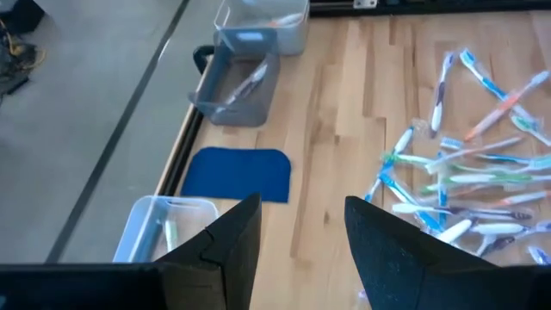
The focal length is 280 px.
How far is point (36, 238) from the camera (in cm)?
152.7
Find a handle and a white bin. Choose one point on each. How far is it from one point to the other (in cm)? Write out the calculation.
Handle: pixel (203, 51), depth ≈ 62.7 cm
White bin: pixel (244, 15), depth ≈ 68.4 cm
Offset across the image ≈ 13.8 cm
Depth offset = 68.4 − 62.7 = 5.7 cm
Straight-line distance = √(offset across the image² + depth offset²) = √(13.8² + 5.7²) = 14.9 cm
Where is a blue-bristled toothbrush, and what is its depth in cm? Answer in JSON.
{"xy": [448, 57], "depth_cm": 53.3}
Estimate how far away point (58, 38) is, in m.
2.440
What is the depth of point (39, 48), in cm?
242.1
